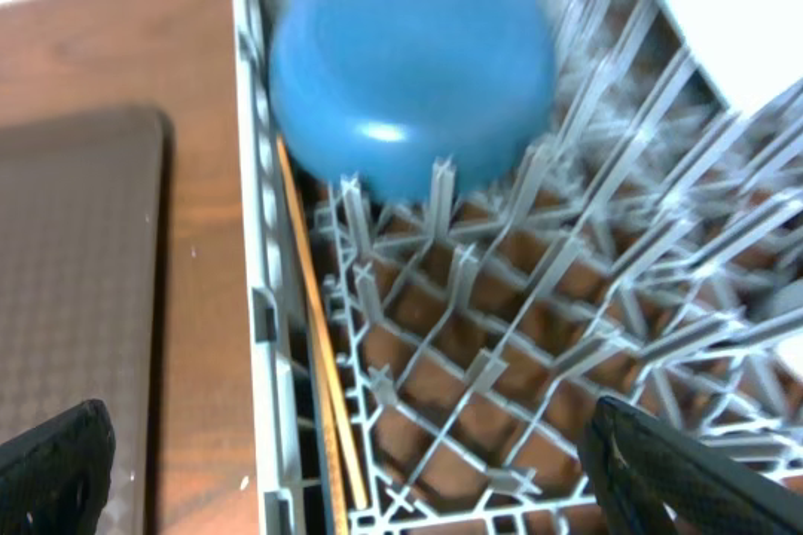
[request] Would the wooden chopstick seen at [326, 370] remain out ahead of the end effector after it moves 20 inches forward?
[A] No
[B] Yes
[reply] A
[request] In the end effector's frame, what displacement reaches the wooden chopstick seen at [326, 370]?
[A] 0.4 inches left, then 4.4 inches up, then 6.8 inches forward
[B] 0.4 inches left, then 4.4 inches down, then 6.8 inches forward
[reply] B
